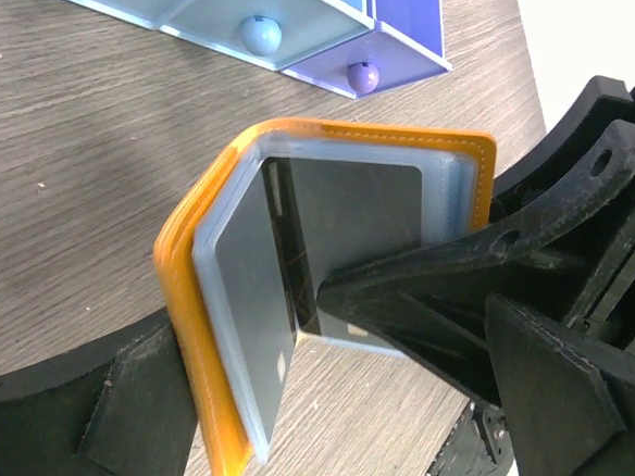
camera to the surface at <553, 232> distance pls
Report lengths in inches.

approx. 4.5 in

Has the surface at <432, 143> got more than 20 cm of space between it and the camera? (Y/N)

N

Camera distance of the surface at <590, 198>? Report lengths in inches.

approx. 4.2 in

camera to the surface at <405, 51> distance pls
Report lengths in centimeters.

approx. 25.7 cm

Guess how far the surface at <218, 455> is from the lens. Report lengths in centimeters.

approx. 13.8 cm

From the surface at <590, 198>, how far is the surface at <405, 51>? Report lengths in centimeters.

approx. 17.9 cm

